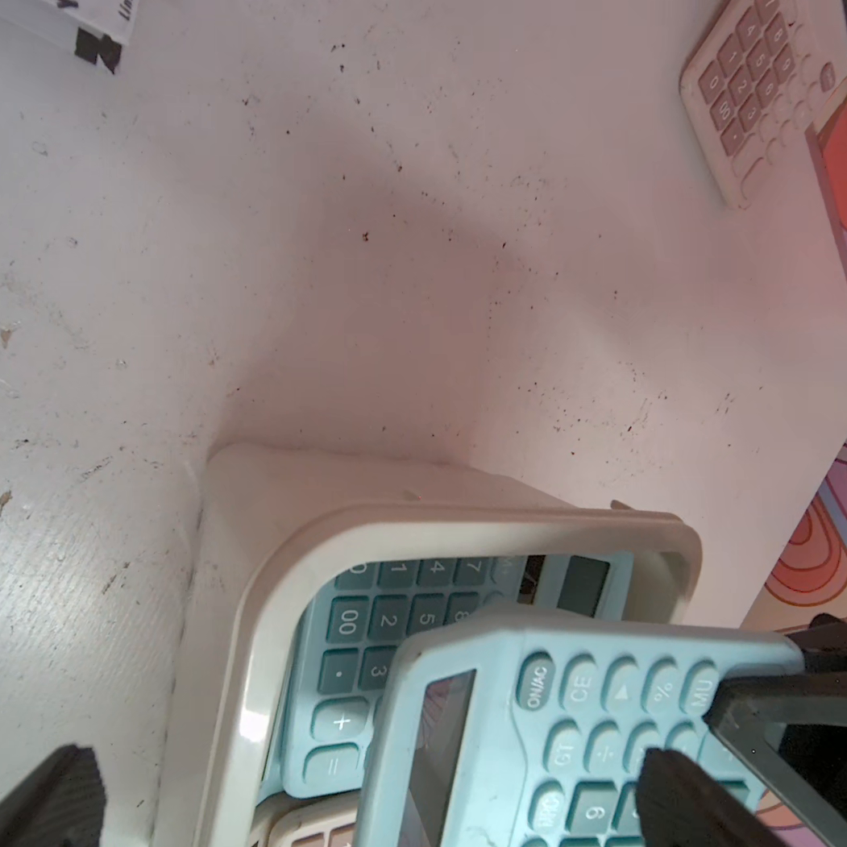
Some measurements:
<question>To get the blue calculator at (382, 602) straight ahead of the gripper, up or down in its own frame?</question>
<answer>Move down.</answer>
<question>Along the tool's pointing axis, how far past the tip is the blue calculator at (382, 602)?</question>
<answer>0.105 m along the approach axis.</answer>
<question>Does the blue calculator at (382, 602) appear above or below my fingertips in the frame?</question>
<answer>The blue calculator at (382, 602) appears above the fingertips in the frame.</answer>
